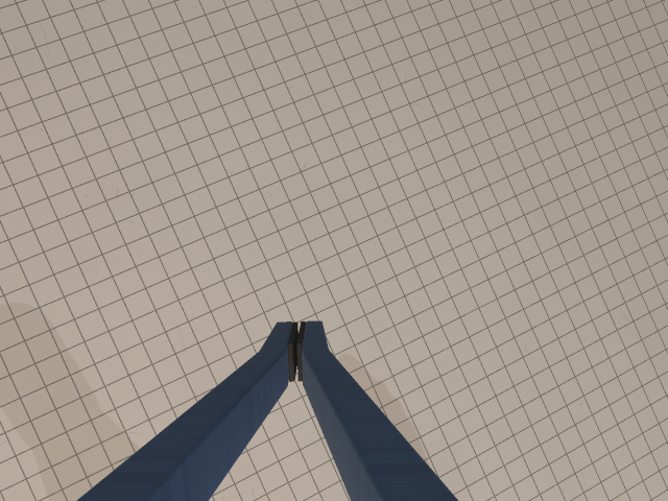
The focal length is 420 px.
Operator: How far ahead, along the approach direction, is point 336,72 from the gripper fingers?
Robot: 4.8 inches.
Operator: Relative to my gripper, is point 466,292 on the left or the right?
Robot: Right.
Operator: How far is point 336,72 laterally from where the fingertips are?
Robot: Right: 0.6 inches.
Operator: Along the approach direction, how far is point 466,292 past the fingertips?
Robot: 4.1 inches.
